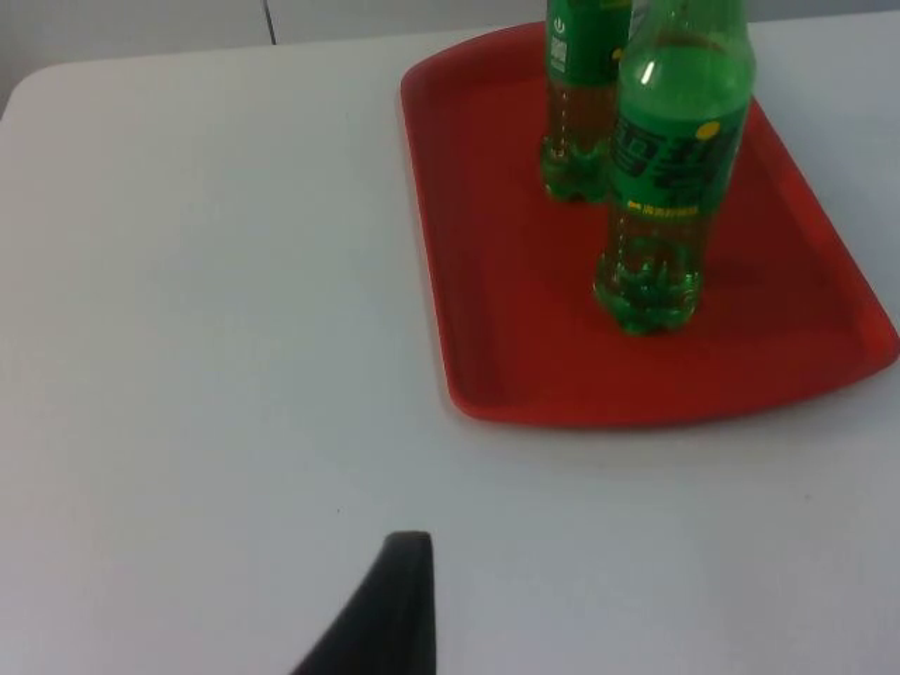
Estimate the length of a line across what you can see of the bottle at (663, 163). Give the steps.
Actual span ~ 5.8 cm
Opposite edges: (610, 156), (730, 172)
Span in pixels = sqrt((730 - 610)**2 + (172 - 156)**2) = 121 px
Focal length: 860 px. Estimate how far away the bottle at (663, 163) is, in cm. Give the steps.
Distance = focal length * actual span / span in pixels = 860 * 5.8 / 121 = 41.2 cm
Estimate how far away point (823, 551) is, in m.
0.421
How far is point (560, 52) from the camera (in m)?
0.501
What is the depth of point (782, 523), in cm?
43.1
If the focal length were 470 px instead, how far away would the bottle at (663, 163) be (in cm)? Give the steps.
Distance = focal length * actual span / span in pixels = 470 * 5.8 / 121 = 22.5 cm
